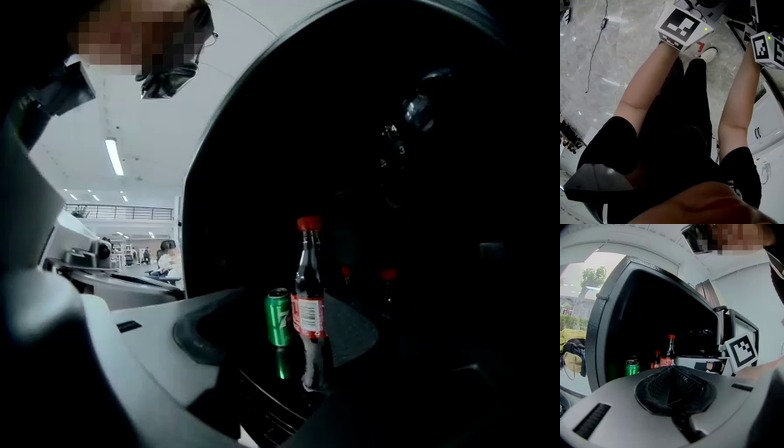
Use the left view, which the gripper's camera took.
1. Between the green can at pixel (280, 317) and pixel (304, 266), which is nearer the lens? Answer in a sentence.
Pixel (304, 266) is closer to the camera.
2. Between pixel (170, 245) and pixel (164, 170), which is nearer the lens? Answer in a sentence.
Pixel (170, 245) is closer to the camera.
3. Between pixel (178, 158) and pixel (183, 199), which is nearer the lens? Answer in a sentence.
Pixel (183, 199) is closer to the camera.
4. Under 0.94m from the camera, pixel (167, 165)? Return a boolean.
False
